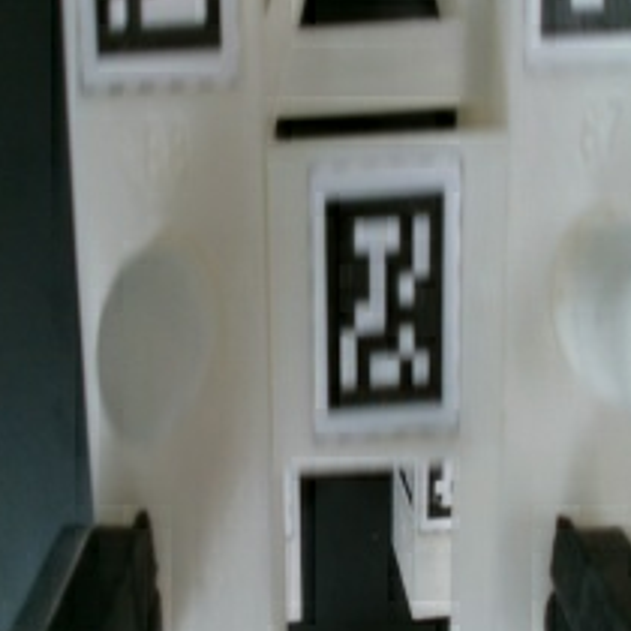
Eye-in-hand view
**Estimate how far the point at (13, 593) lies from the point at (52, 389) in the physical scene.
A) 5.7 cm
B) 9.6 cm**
A)

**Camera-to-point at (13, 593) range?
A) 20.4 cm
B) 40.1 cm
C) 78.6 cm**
A)

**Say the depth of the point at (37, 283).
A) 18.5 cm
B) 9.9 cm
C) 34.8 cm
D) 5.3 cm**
A)

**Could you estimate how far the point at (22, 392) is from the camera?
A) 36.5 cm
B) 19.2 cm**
B)

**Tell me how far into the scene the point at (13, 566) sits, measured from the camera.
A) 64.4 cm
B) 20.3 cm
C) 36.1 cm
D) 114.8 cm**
B)

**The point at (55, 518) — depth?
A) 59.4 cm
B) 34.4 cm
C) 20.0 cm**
C)

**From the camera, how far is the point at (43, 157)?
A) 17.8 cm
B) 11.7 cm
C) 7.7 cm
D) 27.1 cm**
A)

